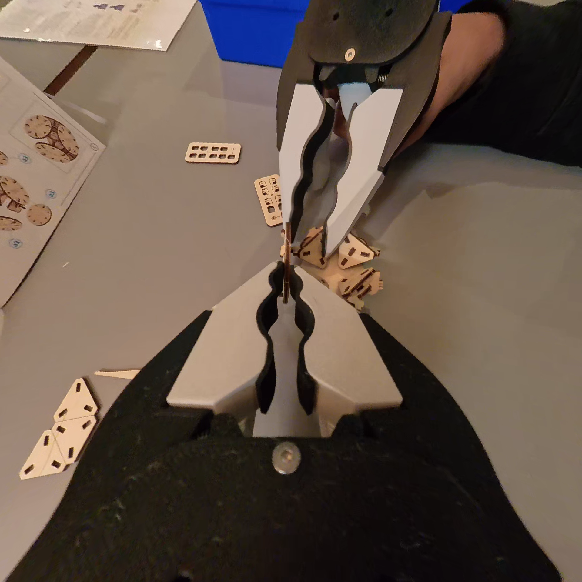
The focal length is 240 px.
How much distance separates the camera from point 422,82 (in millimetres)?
126

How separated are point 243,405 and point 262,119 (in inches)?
11.45

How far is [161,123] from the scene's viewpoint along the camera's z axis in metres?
0.266

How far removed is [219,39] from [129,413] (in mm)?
384

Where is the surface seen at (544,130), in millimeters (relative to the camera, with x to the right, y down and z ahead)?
(206, -130, 198)

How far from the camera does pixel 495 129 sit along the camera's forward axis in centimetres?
20.8

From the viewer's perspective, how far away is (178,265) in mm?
207

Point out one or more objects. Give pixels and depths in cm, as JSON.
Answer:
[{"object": "assembly", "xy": [349, 271], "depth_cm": 18.1}, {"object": "blue bin", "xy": [252, 28], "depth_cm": 25.8}]

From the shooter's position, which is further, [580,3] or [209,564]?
[580,3]

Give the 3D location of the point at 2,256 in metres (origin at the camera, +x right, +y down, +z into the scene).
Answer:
(-0.231, -0.028, 0.196)

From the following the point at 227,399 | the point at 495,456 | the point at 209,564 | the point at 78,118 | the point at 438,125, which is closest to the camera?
the point at 209,564

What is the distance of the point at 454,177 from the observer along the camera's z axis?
224mm

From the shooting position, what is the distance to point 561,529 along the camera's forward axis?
13.9 centimetres

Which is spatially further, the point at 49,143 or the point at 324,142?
the point at 49,143

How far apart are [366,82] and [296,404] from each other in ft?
0.684

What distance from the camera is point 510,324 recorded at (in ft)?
0.585

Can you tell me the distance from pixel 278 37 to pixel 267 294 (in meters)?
0.312

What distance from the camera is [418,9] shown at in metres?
0.119
